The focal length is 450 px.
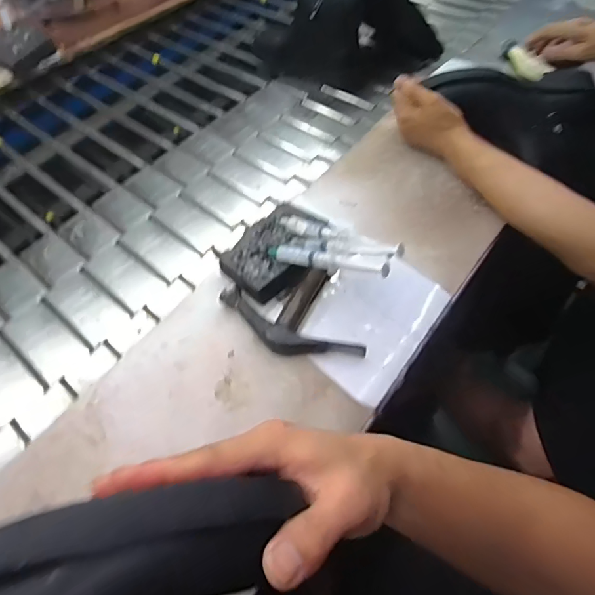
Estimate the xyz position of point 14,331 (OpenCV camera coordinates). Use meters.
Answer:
(-0.373, 0.043, 0.592)

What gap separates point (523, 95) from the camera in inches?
23.70

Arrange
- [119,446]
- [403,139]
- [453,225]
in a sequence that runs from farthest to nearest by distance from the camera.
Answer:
[403,139]
[453,225]
[119,446]

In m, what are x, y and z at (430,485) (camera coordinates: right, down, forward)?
(0.088, 0.123, 0.315)

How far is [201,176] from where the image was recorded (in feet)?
2.442

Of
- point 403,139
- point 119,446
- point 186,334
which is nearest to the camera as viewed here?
point 119,446

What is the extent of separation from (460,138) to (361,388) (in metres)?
0.374

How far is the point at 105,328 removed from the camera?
1.929ft

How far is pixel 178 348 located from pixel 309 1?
0.691m

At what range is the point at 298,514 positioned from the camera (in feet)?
0.804

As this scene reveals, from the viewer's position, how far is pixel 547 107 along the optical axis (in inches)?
23.68

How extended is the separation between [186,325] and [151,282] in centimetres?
13.9

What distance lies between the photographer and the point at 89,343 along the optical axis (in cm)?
57.8

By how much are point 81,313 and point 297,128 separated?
1.623 ft

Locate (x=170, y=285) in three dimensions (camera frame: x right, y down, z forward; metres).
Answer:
(-0.176, -0.018, 0.621)

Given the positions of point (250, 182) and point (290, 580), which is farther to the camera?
point (250, 182)

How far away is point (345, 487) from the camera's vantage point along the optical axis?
0.858 ft

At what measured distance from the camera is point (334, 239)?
19.64 inches

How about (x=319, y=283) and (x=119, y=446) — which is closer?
(x=119, y=446)

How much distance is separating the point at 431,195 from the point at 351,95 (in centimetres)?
37.7

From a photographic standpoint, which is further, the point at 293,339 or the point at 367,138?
the point at 367,138

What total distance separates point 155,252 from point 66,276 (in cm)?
12.7

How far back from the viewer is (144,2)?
3.232 feet
